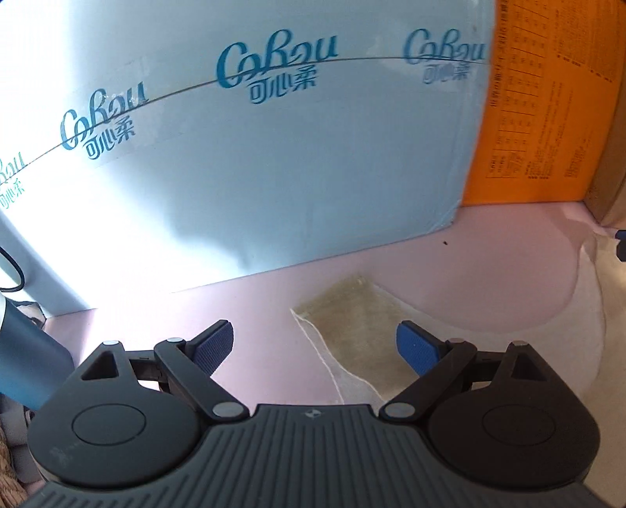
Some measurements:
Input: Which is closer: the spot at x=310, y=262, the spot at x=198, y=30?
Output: spot at x=198, y=30
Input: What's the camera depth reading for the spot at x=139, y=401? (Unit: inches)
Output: 2.2
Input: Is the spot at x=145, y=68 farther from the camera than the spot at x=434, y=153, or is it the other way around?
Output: spot at x=434, y=153
